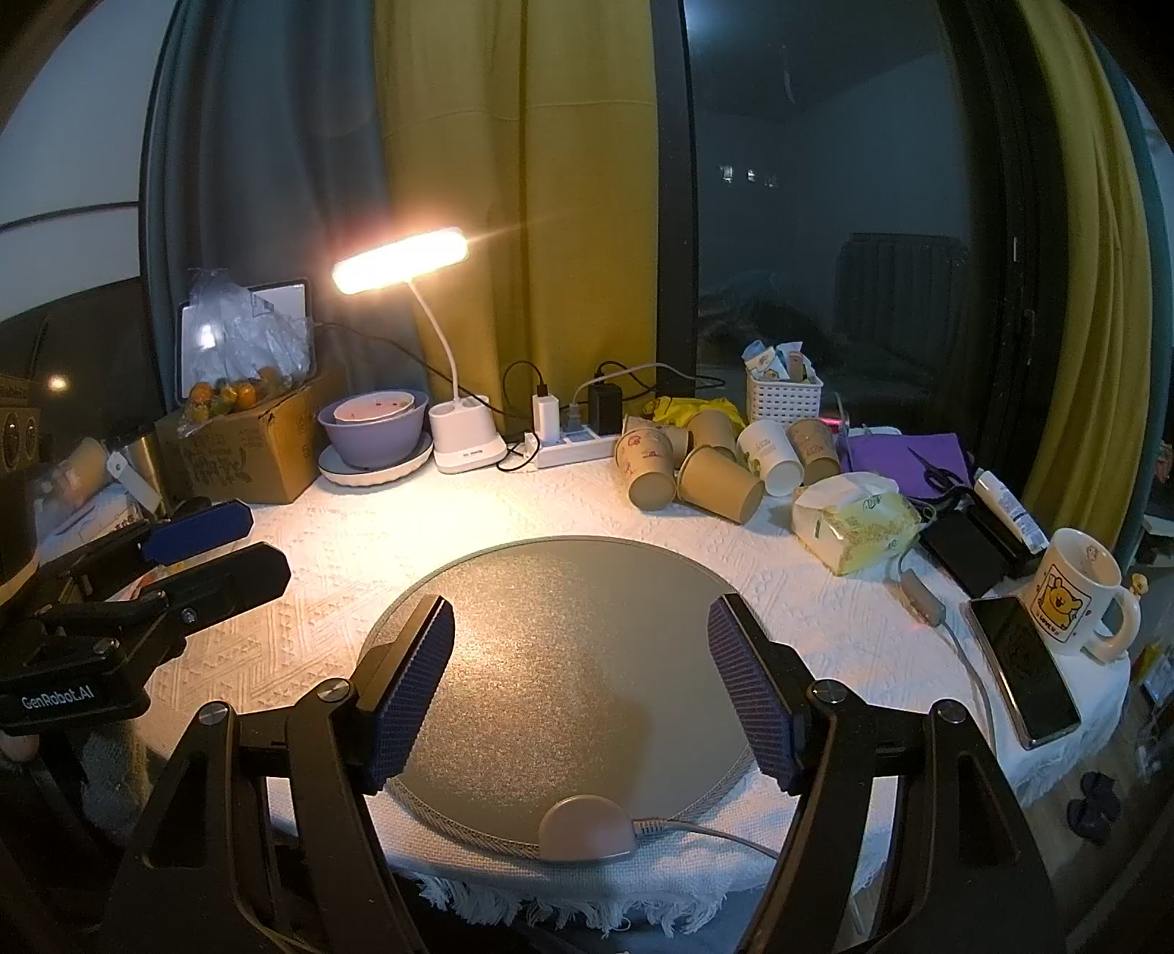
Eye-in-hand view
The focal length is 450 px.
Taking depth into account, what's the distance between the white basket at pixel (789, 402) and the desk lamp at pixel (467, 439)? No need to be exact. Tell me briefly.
Looks like 18 in.
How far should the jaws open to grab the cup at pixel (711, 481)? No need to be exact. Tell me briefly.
About 2 in across.
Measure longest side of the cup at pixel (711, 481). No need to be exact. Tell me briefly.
It's 4 in long.
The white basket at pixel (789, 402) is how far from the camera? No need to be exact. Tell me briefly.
Looks like 22 in.
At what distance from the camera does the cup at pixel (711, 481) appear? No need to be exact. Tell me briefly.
18 in or so.
